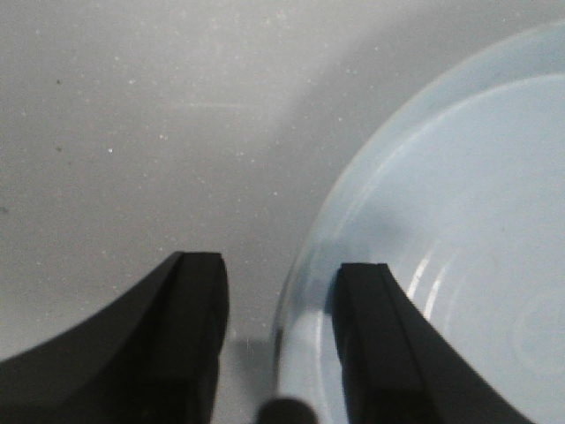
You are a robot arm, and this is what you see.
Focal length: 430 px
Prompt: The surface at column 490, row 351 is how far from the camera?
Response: about 5.7 in

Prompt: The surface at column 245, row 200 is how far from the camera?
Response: about 5.2 in

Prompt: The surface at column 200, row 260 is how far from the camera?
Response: about 4.4 in

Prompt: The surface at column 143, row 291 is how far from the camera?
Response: about 3.7 in

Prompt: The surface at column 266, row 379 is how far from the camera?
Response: about 5.5 in

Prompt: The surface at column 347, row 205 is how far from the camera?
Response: about 5.2 in

